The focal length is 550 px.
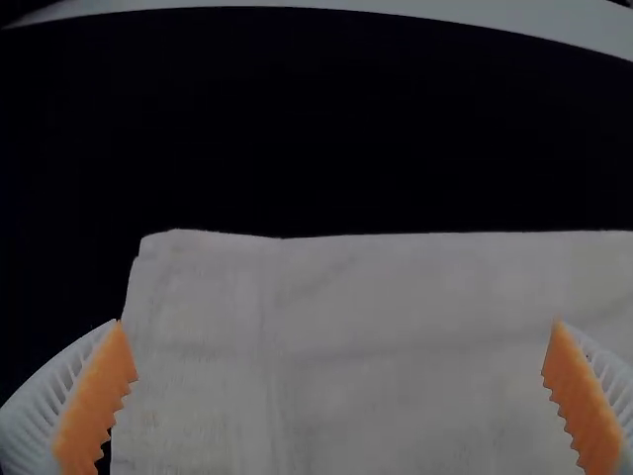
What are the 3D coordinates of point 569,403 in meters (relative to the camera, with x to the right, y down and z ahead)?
(0.052, 0.036, 0.111)

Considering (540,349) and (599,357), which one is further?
(540,349)

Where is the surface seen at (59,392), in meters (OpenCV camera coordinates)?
(-0.059, 0.030, 0.094)

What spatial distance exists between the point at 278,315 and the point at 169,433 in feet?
0.301

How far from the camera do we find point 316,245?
0.329 meters

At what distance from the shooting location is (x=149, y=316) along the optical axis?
280mm

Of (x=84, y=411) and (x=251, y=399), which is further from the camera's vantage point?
(x=251, y=399)

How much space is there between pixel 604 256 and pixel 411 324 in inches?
6.82

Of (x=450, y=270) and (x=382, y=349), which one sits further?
(x=450, y=270)

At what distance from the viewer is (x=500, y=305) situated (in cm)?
32.4

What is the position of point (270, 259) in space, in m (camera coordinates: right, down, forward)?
(-0.044, 0.007, 0.318)

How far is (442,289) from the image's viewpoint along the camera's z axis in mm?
325

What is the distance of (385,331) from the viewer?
0.985 ft

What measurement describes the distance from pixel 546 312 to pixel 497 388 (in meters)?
0.070

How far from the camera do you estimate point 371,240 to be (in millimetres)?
339

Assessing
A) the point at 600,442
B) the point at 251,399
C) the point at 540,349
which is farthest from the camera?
the point at 540,349

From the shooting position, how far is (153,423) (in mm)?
244

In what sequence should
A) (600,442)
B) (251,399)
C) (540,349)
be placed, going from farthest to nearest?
(540,349), (251,399), (600,442)

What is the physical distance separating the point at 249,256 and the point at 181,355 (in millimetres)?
75

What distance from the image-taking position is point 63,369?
3.90 inches

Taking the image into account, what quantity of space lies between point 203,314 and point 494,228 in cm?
20.2

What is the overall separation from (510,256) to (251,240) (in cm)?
16.9

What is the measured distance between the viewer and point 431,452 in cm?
25.9
